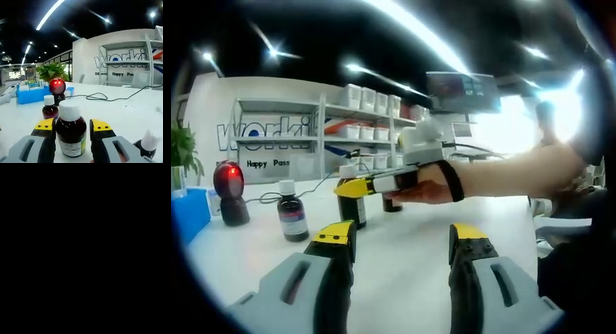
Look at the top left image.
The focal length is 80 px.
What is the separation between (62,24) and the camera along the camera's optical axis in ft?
7.307

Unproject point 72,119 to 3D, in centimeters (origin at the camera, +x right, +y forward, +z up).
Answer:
(-1.0, 8.4, -4.7)

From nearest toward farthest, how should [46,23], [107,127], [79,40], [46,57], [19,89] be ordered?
[107,127] < [19,89] < [46,23] < [79,40] < [46,57]

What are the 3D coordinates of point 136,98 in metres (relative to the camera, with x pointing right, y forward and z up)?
(0.379, 0.403, -0.108)

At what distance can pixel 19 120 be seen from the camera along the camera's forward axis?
181 millimetres

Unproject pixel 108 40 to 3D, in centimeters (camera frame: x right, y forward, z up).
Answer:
(101.6, 237.8, 148.4)

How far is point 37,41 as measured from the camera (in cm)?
318.8

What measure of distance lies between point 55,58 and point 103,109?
5681mm

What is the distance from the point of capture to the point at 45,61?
6146 mm

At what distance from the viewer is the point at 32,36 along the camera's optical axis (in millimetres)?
2564

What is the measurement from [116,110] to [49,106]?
26.6 centimetres

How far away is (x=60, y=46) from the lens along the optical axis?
414.3 cm

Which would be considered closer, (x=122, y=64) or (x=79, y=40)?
(x=122, y=64)

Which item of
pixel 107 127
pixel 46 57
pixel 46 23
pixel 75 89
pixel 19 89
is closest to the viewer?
pixel 107 127

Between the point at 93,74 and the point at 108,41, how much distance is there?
140.8 cm

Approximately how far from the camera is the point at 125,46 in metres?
1.854

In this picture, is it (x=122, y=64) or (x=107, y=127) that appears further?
(x=122, y=64)

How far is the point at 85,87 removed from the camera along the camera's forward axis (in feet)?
2.773

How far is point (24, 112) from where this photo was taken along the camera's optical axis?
242 millimetres

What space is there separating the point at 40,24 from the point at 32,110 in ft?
8.388

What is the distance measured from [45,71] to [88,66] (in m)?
2.465

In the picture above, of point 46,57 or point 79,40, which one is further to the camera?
point 46,57

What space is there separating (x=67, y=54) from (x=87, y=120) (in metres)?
4.588
